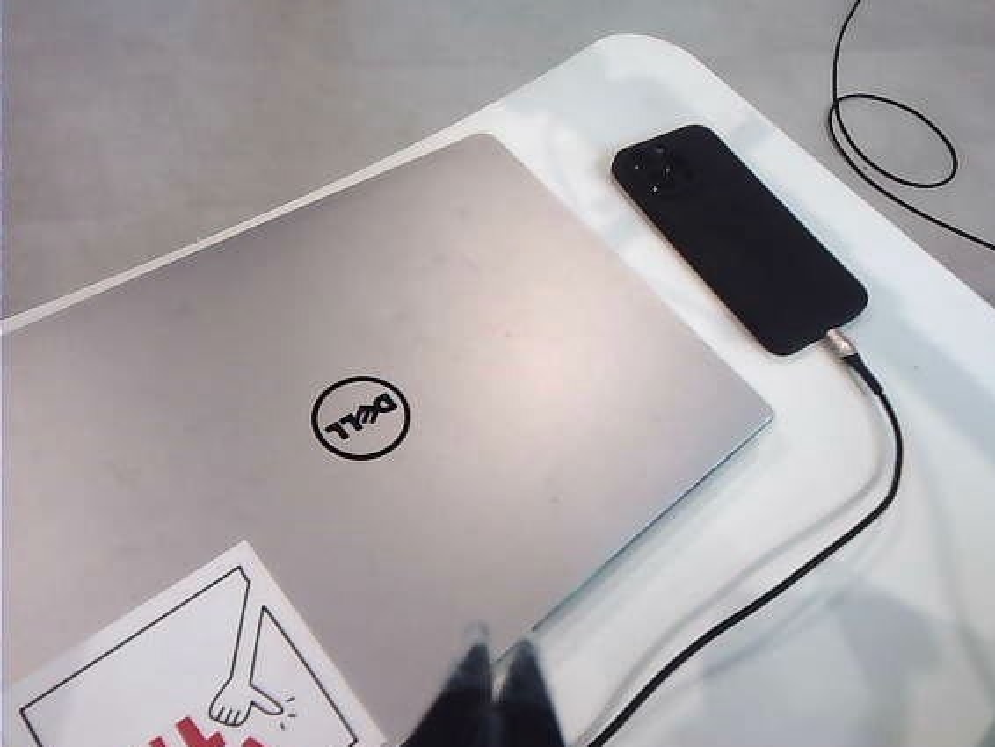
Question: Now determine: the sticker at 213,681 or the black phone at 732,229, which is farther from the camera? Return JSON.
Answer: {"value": "black phone"}

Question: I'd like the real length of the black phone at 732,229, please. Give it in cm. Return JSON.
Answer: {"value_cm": 16.1}

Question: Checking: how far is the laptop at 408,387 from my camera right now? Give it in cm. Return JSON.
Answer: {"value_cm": 35.2}

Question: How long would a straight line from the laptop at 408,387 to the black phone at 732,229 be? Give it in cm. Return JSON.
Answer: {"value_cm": 21.7}

